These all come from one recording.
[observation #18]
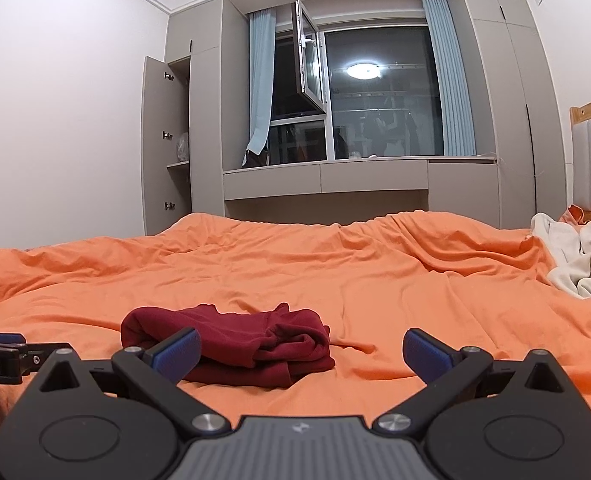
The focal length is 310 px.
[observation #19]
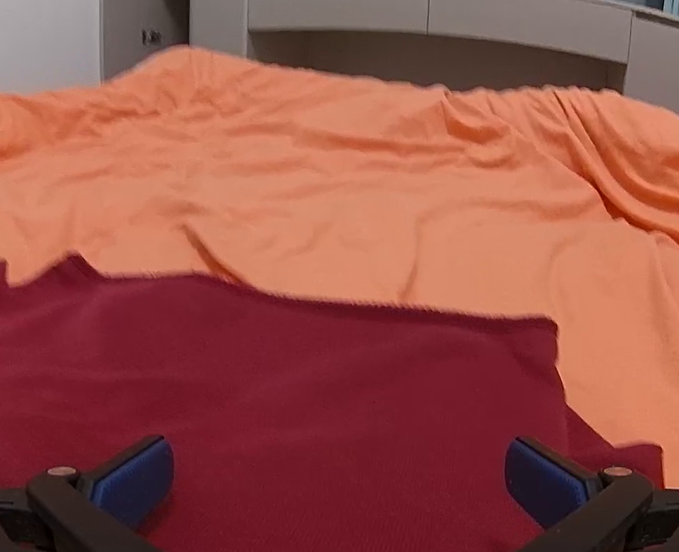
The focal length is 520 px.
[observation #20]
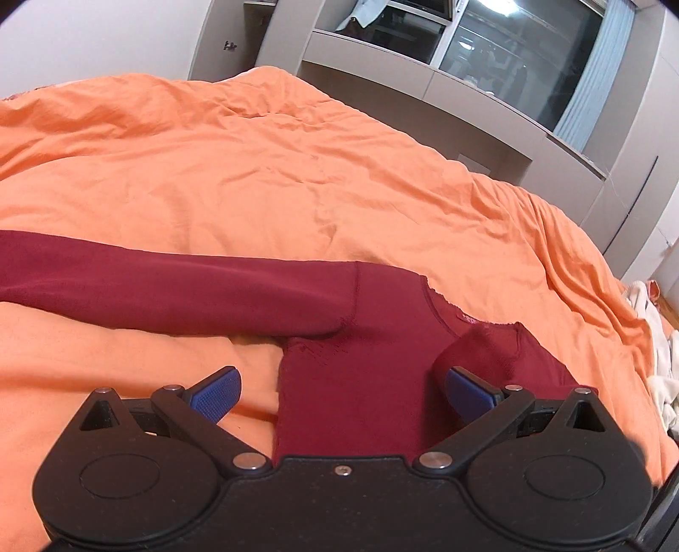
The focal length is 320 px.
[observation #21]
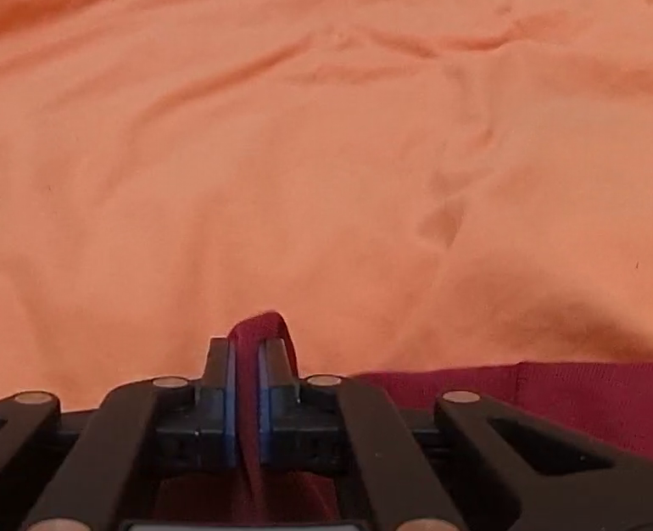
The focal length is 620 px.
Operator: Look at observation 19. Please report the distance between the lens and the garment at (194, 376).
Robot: about 0.28 m
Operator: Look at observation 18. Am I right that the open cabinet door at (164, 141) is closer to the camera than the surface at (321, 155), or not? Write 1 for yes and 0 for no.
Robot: 1
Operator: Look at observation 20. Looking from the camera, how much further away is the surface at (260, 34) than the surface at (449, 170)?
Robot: about 0.77 m
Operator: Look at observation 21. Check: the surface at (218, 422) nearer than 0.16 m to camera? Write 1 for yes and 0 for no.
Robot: 1
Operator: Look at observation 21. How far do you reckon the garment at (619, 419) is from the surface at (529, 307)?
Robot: about 0.05 m
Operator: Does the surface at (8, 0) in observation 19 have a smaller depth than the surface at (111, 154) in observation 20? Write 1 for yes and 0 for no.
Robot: 0
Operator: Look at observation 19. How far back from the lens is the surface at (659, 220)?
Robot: about 0.62 m
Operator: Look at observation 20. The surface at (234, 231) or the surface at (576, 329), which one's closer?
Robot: the surface at (234, 231)
